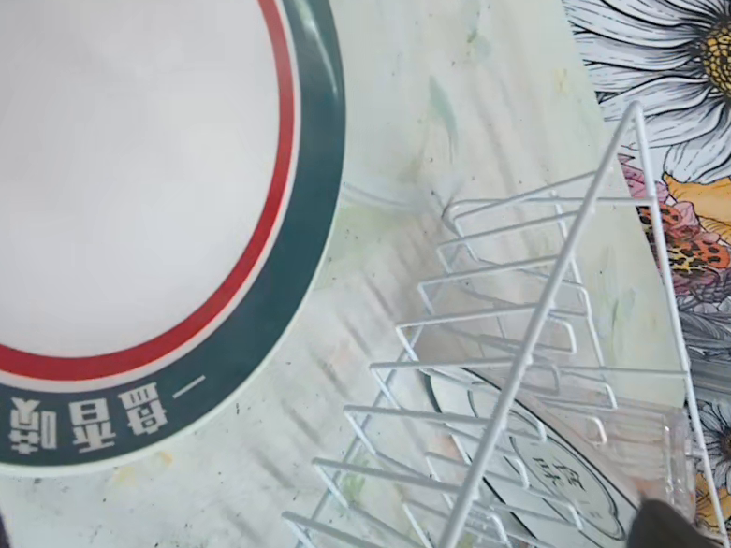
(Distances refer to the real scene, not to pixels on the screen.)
est. distance point (x=417, y=236) to point (x=265, y=276) - 15 cm.
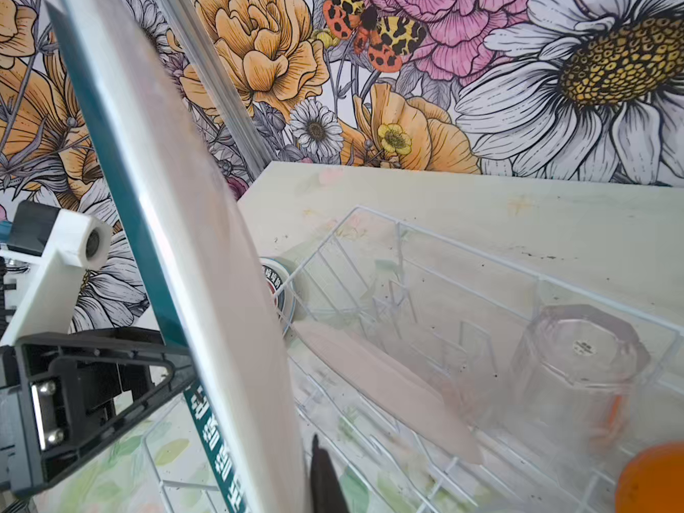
est. distance point (x=342, y=108) to point (x=622, y=234) - 43 cm.
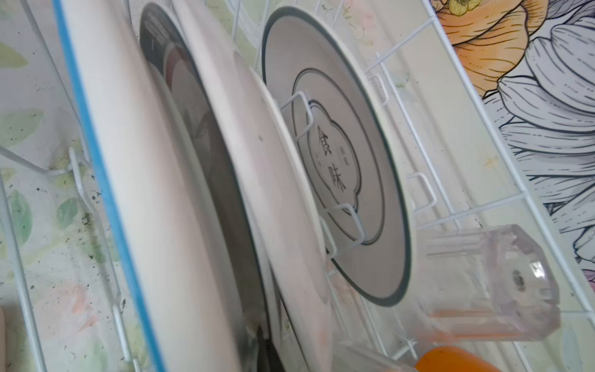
est. distance point (x=87, y=192) to point (x=271, y=370) - 21 cm.
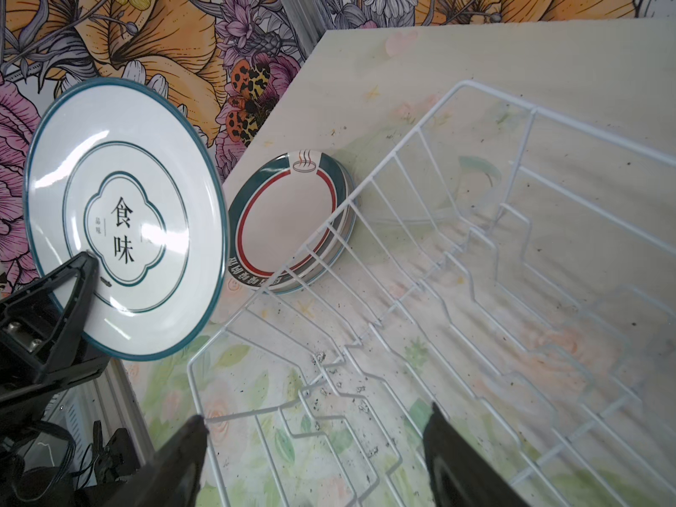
est. distance point (x=129, y=115) to point (x=213, y=50) - 42 cm.
